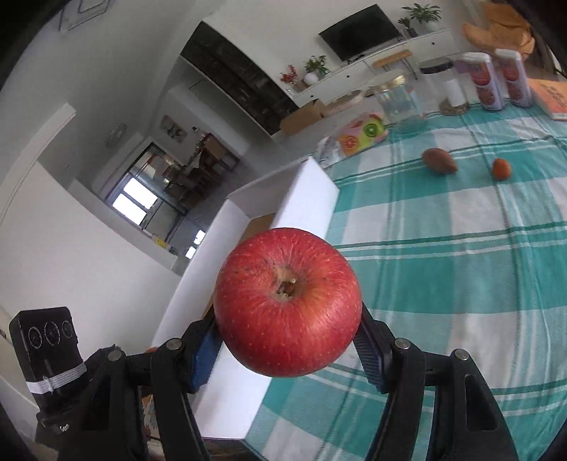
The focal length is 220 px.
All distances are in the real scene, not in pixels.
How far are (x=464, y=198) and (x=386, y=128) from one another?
299 mm

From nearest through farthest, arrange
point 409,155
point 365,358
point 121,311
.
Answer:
1. point 365,358
2. point 409,155
3. point 121,311

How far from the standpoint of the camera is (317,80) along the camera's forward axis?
2.240 m

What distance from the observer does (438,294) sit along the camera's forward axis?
19.4 cm

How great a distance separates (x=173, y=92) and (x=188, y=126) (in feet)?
2.861

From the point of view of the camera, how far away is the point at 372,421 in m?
0.158

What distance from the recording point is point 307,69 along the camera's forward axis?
7.086ft

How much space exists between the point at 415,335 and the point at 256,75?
3.358 m

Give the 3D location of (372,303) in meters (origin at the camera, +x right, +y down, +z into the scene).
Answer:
(0.106, 0.073, 0.249)

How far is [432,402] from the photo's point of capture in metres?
0.132

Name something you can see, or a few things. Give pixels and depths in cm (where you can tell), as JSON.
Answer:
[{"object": "brown sweet potato", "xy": [439, 160], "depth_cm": 25.3}, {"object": "red apple", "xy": [288, 301], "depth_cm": 7.1}, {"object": "small tangerine", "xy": [501, 168]}]

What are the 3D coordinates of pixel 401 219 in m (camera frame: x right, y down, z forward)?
(0.167, -0.036, 0.285)

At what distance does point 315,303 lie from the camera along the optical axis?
0.073 metres

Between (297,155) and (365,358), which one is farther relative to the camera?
(297,155)

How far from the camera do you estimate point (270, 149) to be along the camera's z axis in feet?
10.048

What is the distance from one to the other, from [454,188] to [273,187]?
0.356m

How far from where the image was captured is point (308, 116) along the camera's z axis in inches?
95.33
